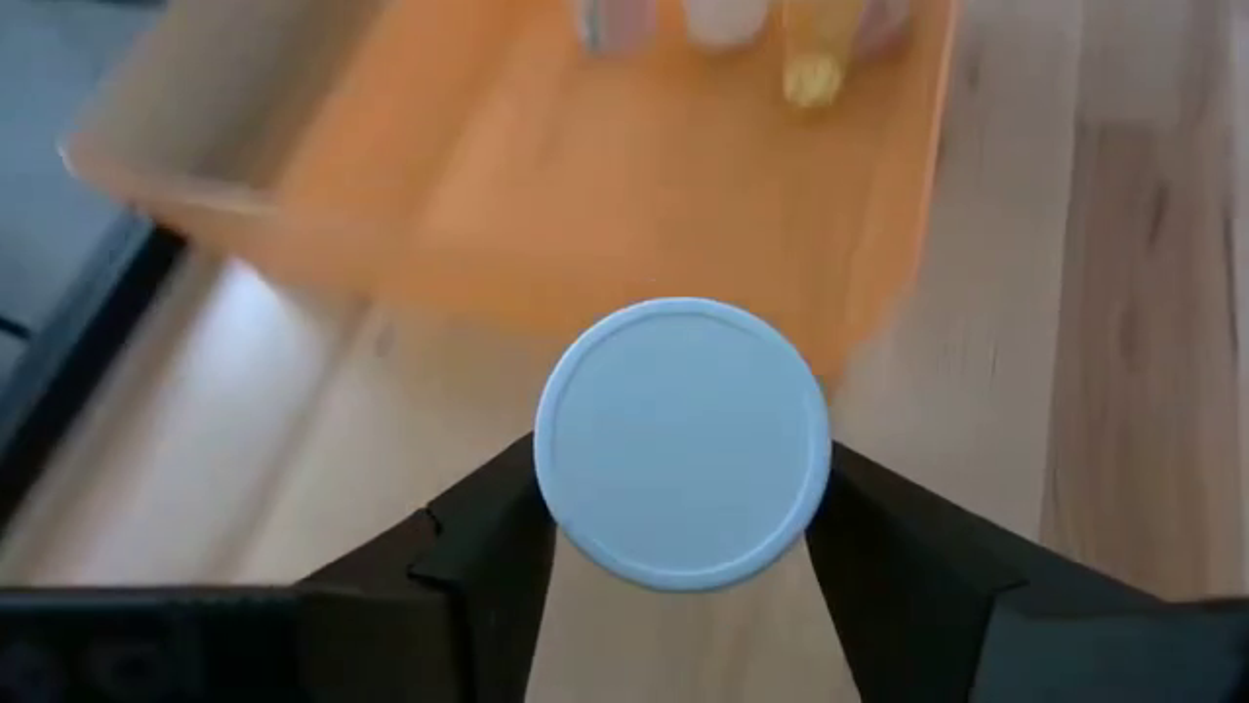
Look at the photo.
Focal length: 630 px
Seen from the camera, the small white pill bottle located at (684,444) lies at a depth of 7.8 cm.
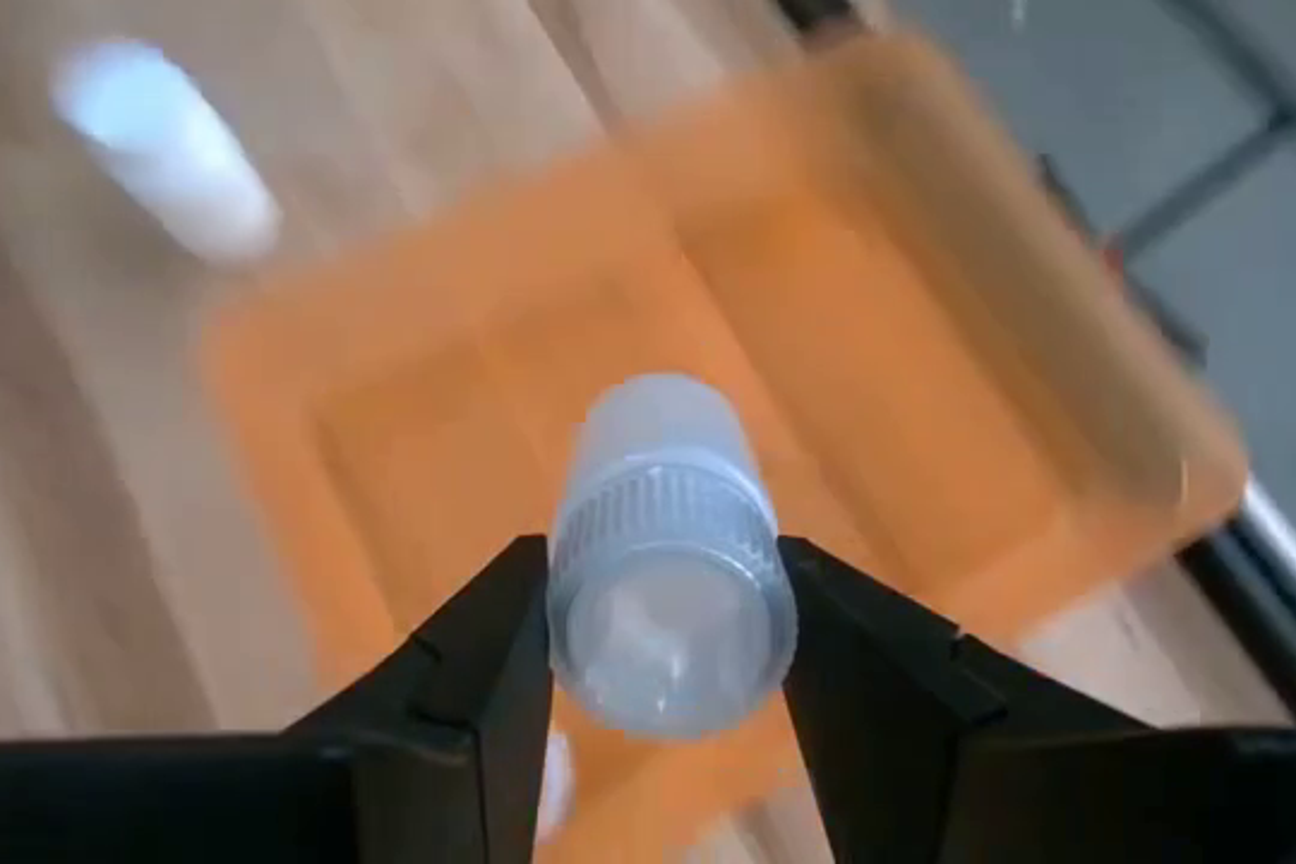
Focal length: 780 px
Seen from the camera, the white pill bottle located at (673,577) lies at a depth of 9.5 cm.
